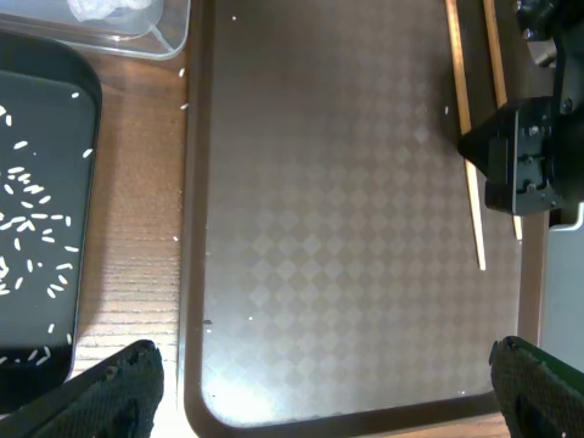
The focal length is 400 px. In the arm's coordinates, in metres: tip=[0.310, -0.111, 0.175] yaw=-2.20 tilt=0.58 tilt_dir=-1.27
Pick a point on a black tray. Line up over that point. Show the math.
Black tray: pixel (35, 73)
Going straight down, the gripper lands at: (223, 268)
Error right in the picture ≈ -0.106 m
Error up in the picture ≈ 0.116 m
Picture right, in the arm's axes = (cos(yaw), sin(yaw)) = (cos(-2.20), sin(-2.20)) = (-0.589, -0.808)
Picture up, in the arm's axes = (-sin(yaw), cos(yaw)) = (0.808, -0.589)
Move = error right · picture right + error up · picture up = -0.106 · (-0.589, -0.808) + 0.116 · (0.808, -0.589) = (0.156, 0.017) m
Target = tip + move = (0.310, -0.111) + (0.156, 0.017) = (0.466, -0.094) m
Distance to move = √(0.156² + 0.017²) = 0.157 m
Lined up before moving (within 0.02 m)? 0.157 ≥ 0.02, so no
